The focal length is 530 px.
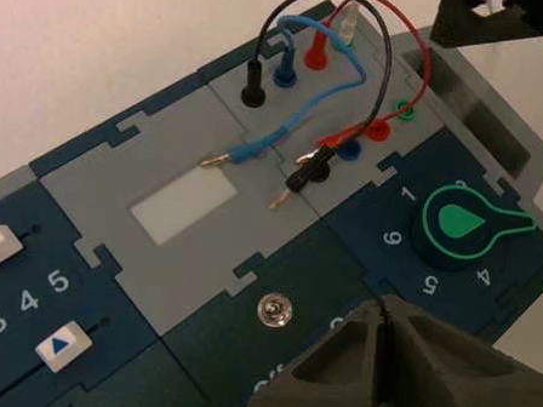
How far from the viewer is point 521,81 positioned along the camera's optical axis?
16.88 inches

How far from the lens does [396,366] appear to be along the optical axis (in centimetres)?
11.9

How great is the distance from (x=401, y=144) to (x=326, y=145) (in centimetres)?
4.9

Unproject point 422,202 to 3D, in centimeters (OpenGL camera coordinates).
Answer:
(8.1, 0.0, -27.3)

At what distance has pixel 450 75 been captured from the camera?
320mm

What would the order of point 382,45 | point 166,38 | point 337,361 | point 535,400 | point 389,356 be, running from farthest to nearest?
point 166,38 > point 382,45 > point 389,356 > point 337,361 > point 535,400

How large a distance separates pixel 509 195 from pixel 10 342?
10.40 inches

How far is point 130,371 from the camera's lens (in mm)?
243

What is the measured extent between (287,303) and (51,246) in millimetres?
114

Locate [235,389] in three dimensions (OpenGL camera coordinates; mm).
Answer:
(-16, -86, -242)

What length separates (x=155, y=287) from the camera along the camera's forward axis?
0.846ft

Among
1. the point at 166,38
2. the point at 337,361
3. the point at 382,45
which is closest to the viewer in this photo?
the point at 337,361

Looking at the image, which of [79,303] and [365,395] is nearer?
[365,395]

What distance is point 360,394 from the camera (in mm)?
82

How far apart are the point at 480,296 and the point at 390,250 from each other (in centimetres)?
5.4

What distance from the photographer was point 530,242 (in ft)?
0.919

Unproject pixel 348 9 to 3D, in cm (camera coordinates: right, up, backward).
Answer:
(4.9, 12.1, -32.9)

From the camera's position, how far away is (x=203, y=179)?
0.281m

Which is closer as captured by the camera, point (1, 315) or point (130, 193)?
point (1, 315)

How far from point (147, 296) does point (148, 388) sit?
4.2 cm

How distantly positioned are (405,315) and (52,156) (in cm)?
22.0

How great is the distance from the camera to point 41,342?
9.67 inches

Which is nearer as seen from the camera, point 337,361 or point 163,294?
point 337,361
